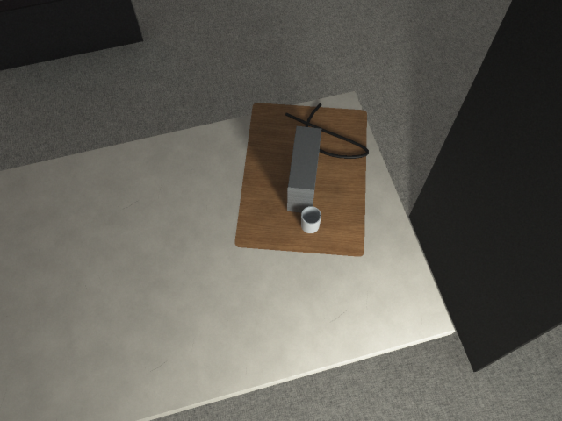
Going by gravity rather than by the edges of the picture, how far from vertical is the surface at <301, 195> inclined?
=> about 0°
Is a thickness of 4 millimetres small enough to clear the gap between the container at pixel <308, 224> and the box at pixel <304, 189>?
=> yes
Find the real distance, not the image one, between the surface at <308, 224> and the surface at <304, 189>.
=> about 73 millimetres
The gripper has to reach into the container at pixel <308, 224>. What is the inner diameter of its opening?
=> about 35 millimetres
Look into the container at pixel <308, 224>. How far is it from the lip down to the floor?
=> about 40 millimetres
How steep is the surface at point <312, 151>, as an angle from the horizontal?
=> about 0°
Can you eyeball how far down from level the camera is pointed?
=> about 64°
